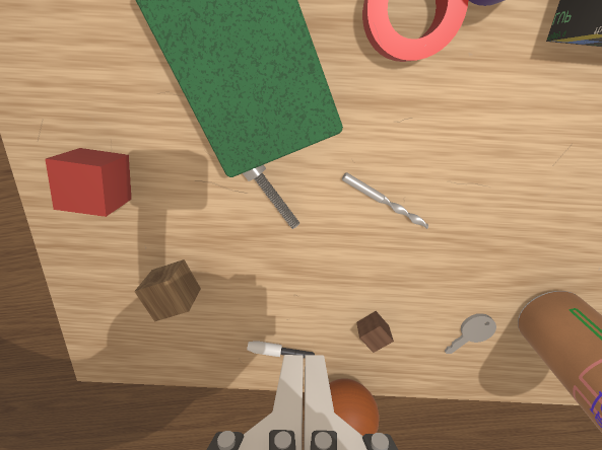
Q: Depth of the block @ (169,291) from the viewer? Report lengths in millimeters. Just the number.
A: 245
Q: For the bolt @ (272,195) and the sponge @ (242,63), how much farther from the camera is the first? Report lengths in millimeters. Just the number.
A: 60
Q: Which is nearer to the camera, would you say: the plug @ (274,349) or the spot at pixel (133,178)?
A: spot at pixel (133,178)
Q: depth of the spot at pixel (471,119)
Report lengths in millimeters. Just the number.
A: 218
Q: Could you tell me how far apart the plug @ (274,349) and the bolt @ (272,195) really are? Report lengths in millimeters. Just the number.
A: 142
